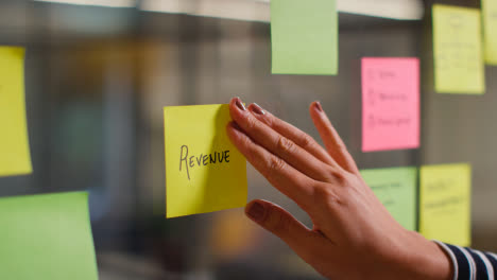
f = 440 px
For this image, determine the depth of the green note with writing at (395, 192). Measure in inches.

roughly 14.9 in

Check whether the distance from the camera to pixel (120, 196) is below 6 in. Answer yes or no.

no

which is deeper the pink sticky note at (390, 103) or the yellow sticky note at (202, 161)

the pink sticky note

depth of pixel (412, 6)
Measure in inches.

roughly 14.9 in

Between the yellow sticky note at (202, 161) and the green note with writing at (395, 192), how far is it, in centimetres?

roughly 18.1 cm

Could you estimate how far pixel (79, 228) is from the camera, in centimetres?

roughly 27.3 cm

